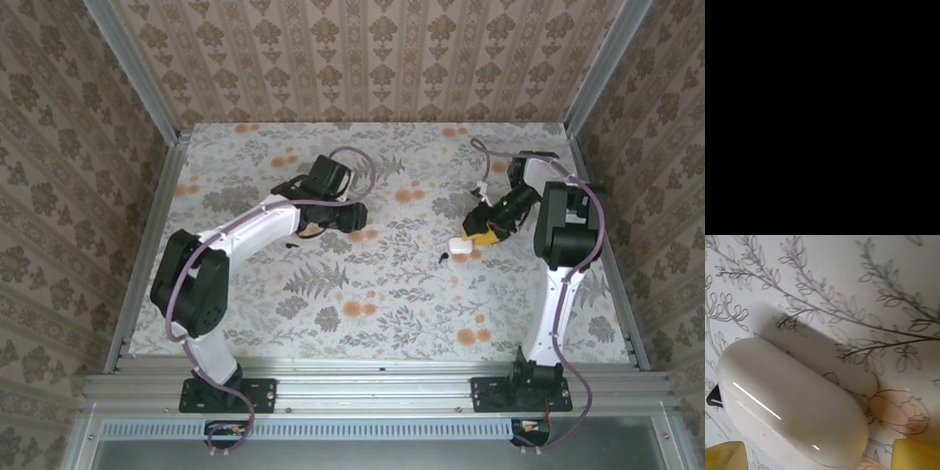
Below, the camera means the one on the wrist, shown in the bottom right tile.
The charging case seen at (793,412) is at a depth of 3.6 inches.
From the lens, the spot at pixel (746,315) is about 4.6 inches away.
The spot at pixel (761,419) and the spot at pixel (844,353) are 1.3 inches apart.
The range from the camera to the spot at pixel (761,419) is 3.9 inches.
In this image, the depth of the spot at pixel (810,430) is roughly 3.5 inches.
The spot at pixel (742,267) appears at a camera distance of 4.1 inches.
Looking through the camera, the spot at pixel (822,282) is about 3.4 inches away.
